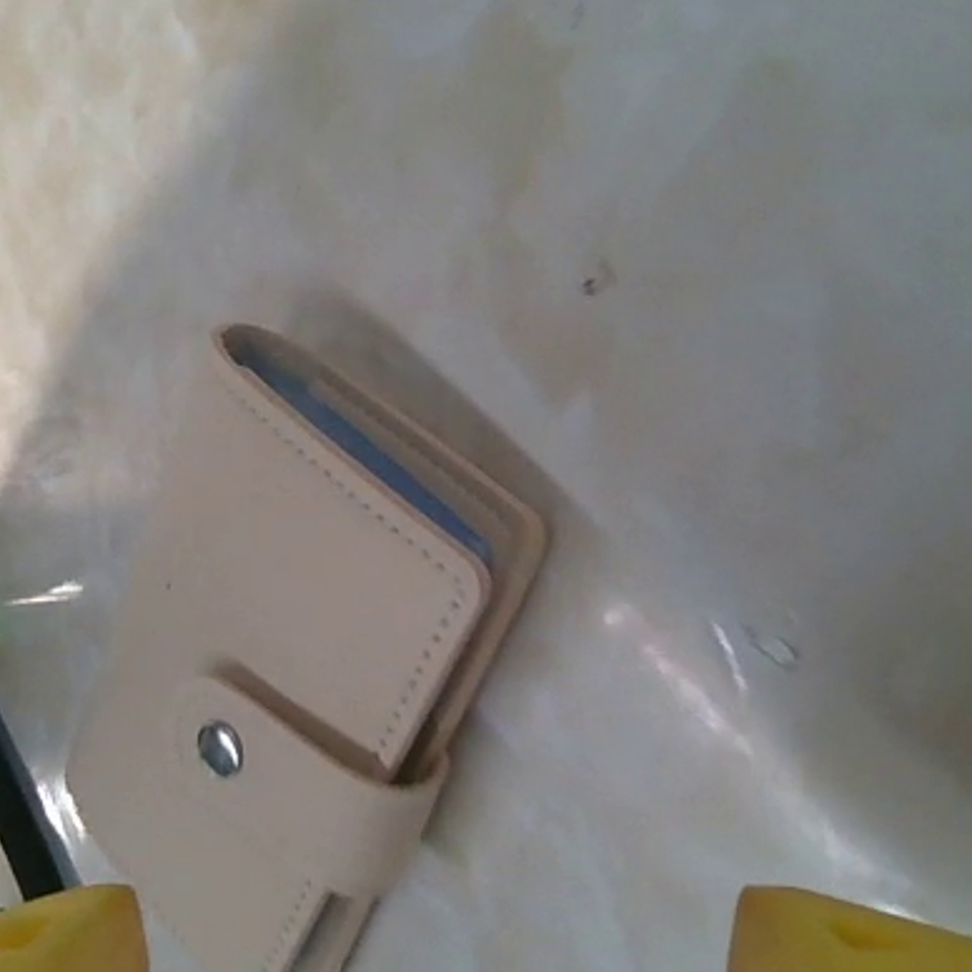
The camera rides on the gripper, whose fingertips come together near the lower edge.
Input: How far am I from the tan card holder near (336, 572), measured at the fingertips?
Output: 0.066 m
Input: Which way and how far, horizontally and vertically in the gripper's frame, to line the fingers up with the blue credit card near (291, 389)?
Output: 0.023 m left, 0.029 m up
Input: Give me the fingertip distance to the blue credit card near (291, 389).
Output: 0.094 m
